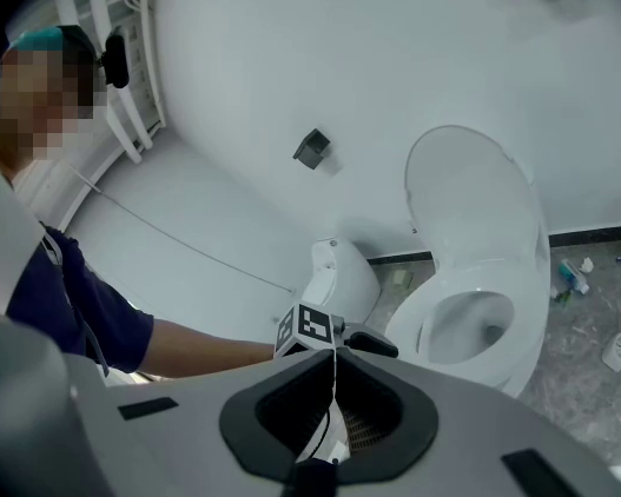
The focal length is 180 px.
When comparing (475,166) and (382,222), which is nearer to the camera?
(475,166)

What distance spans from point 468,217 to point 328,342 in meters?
0.491

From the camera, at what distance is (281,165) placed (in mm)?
1178

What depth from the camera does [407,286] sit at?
3.547 ft

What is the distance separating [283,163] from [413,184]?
0.925 metres

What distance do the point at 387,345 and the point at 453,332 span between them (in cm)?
40.2

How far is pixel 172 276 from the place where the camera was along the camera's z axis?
4.648 ft

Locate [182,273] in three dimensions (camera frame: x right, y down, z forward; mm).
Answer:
(-1166, 208, 1455)

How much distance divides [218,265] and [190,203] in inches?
25.56

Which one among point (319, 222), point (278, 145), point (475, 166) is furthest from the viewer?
point (319, 222)

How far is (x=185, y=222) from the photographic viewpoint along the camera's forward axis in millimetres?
1513

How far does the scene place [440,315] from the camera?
0.452 m

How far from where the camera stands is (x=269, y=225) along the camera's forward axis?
1.817 meters

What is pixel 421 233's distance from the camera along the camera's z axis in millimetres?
523

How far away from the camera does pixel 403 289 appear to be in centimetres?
110.2

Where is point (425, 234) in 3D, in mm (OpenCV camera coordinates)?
(378, -50, 514)

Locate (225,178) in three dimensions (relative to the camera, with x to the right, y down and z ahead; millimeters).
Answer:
(-857, -703, 1691)

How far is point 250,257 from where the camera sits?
1718 millimetres

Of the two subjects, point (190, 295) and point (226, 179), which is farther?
point (226, 179)

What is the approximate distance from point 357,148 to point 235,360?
2.962 ft

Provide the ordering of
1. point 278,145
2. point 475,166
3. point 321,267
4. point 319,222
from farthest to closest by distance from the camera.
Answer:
1. point 319,222
2. point 321,267
3. point 278,145
4. point 475,166

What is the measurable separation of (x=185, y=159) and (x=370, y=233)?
1.892 m

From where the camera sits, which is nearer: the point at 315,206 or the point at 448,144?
the point at 448,144
